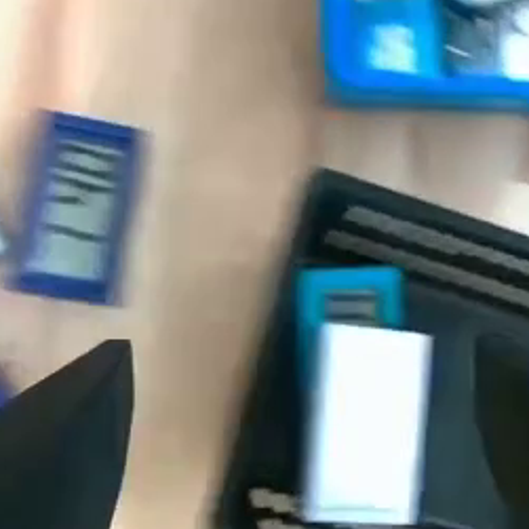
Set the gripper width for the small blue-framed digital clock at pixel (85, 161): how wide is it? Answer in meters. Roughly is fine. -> 0.03 m
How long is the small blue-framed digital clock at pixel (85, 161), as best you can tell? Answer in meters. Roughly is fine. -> 0.06 m
